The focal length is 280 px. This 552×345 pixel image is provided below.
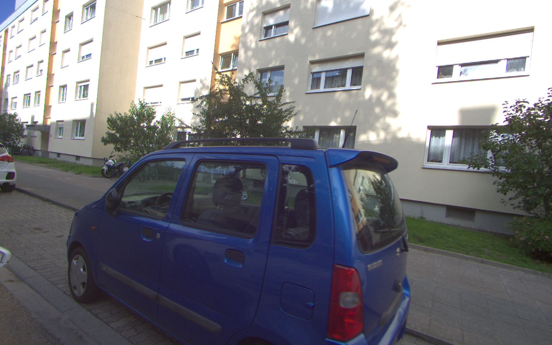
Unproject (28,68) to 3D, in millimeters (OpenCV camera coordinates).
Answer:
(-25734, -11121, 29352)

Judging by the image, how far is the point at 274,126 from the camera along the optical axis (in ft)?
29.6

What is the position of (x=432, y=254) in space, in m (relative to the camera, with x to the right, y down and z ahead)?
(3.26, 1.51, 5.96)

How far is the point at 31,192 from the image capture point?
27.2ft

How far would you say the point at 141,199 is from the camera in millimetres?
2691

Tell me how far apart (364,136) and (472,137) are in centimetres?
344

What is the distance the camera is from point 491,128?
7.59 meters

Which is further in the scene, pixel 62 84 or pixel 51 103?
pixel 51 103

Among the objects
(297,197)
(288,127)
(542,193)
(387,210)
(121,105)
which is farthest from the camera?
(121,105)

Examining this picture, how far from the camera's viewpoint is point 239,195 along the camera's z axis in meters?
2.30

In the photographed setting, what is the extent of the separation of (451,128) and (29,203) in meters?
12.4

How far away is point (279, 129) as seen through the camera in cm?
1012

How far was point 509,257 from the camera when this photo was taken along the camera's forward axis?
19.5 feet

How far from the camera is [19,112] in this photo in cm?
2989

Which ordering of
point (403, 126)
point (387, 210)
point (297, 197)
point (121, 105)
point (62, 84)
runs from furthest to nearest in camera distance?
point (62, 84)
point (121, 105)
point (403, 126)
point (387, 210)
point (297, 197)

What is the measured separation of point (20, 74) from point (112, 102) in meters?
19.9

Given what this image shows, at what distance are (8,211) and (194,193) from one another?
6.54 m

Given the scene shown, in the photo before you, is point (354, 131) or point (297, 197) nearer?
point (297, 197)

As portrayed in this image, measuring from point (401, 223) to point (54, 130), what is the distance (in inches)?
1156

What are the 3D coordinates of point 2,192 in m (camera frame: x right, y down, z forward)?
(-7.90, 0.34, 8.17)

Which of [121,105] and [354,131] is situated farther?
[121,105]

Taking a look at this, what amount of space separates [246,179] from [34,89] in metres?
35.2

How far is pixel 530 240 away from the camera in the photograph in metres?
5.92
